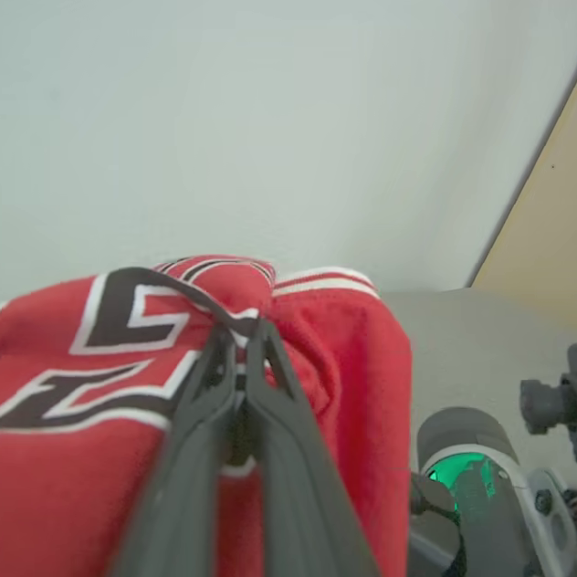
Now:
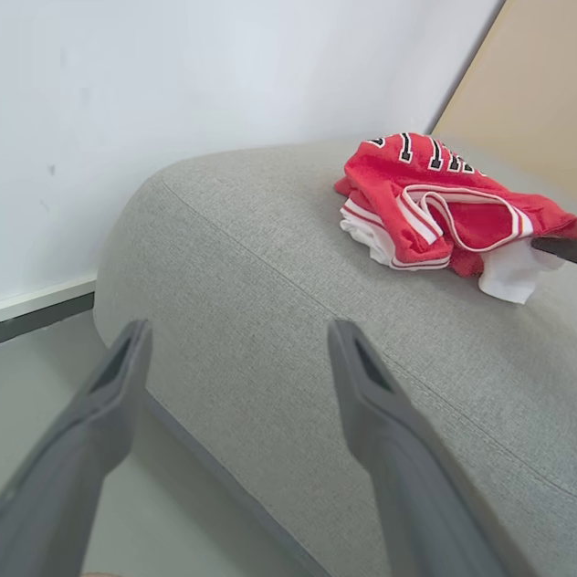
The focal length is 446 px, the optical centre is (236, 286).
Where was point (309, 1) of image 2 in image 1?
[331, 204]
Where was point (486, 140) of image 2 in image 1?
[526, 296]
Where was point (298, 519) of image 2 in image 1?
out of view
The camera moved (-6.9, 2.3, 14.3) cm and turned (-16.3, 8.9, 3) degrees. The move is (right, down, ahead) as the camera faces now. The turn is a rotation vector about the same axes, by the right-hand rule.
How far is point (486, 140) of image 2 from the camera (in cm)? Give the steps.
In image 1: (526, 296)
Lens distortion: small
Corrected for the turn = (526, 296) rotated by (16.3, -8.9, -3) degrees = (441, 158)
Disparity in x = 441 − 486 = -45 px
Pixels from centre = 441 − 236 = 205 px
Depth = (focal length × move right − pixels from centre × move ahead) ÷ disparity = (446 × (-6.9) − 205 × 14.3) ÷ (-45) = (-3077.4 − 2931.5) ÷ (-45) = -6008.9 ÷ (-45) = 133.5 cm
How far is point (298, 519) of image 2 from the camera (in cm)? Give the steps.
In image 1: out of view, so can't triangulate
Estimated depth ≈ 41.1 cm
